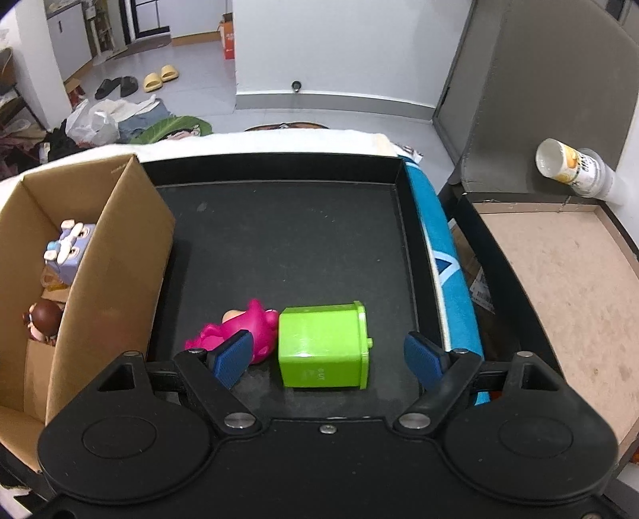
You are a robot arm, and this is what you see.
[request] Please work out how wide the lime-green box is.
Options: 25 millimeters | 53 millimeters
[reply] 53 millimeters
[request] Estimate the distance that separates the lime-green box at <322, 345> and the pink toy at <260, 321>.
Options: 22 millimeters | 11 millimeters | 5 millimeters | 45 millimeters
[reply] 45 millimeters
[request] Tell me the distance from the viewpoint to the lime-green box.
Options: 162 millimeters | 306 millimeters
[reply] 162 millimeters
